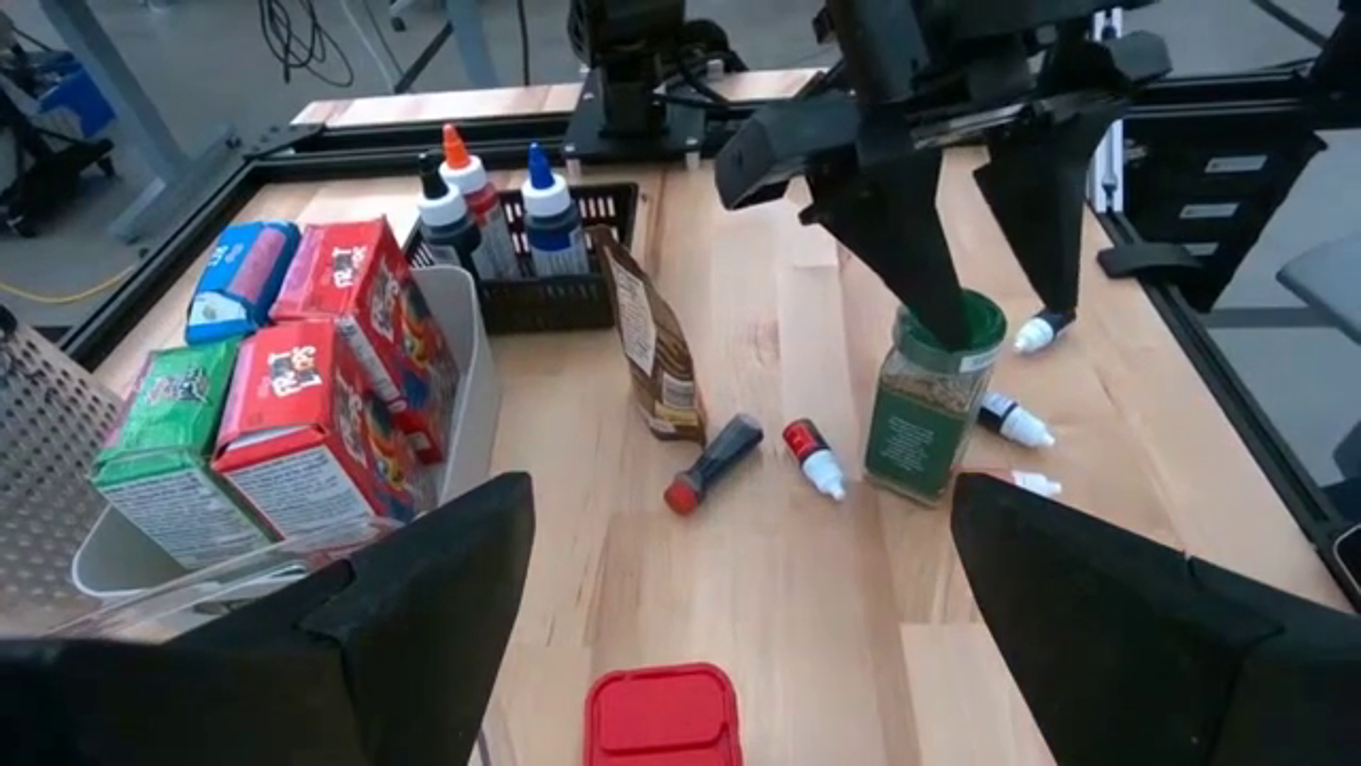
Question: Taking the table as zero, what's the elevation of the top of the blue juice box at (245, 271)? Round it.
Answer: Approx. 14 centimetres

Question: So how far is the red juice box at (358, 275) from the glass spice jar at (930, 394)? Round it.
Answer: Approx. 27 centimetres

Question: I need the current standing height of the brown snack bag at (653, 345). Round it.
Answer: Approx. 10 centimetres

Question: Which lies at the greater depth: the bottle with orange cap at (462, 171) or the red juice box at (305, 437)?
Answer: The bottle with orange cap

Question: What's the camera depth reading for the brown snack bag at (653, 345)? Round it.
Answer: Approx. 36 centimetres

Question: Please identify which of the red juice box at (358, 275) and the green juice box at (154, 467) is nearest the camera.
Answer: The green juice box

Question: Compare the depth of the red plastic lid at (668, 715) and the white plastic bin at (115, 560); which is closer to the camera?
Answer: The red plastic lid

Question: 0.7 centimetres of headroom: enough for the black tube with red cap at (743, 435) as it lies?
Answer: No

